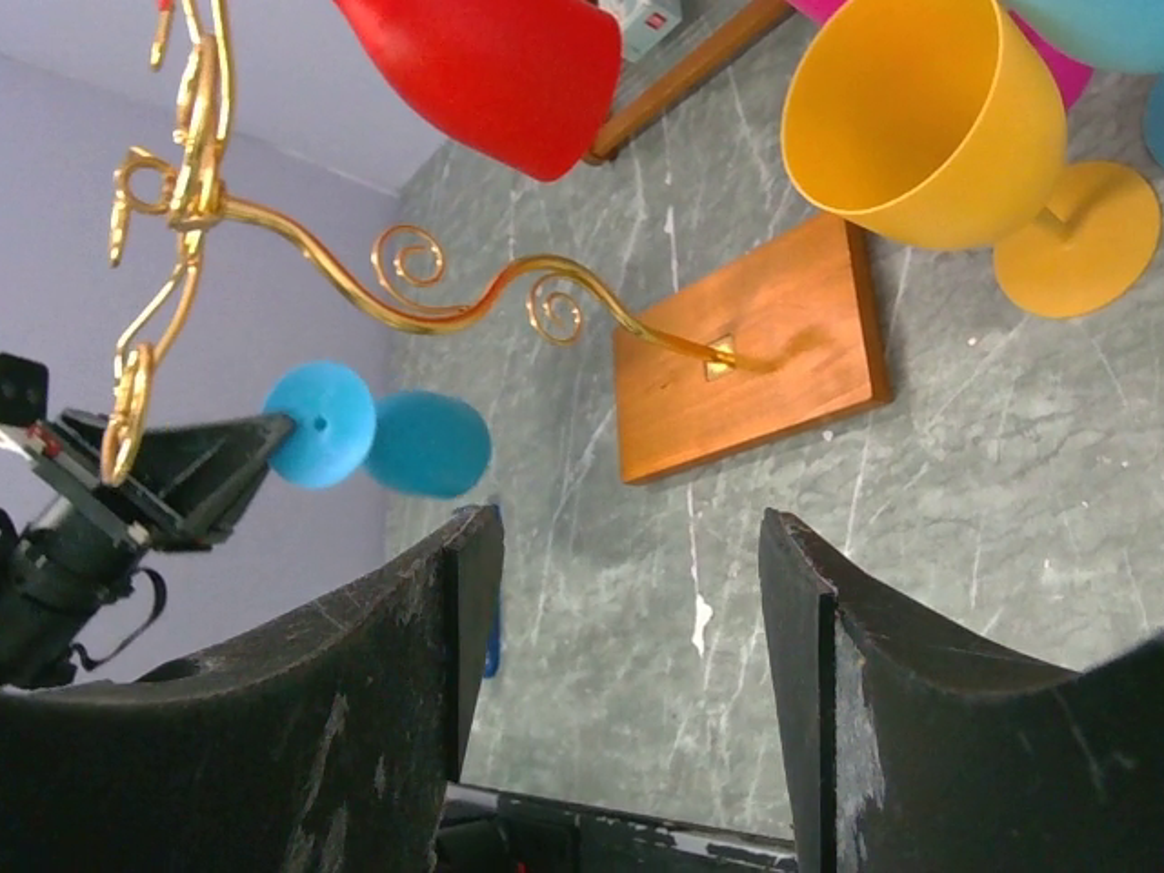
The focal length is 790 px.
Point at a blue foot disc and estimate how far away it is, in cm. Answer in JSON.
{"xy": [321, 391], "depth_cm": 45.9}
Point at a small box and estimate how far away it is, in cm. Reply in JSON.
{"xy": [642, 37], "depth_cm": 59.1}
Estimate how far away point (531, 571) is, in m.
0.668
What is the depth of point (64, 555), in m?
0.421
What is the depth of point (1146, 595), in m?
0.325
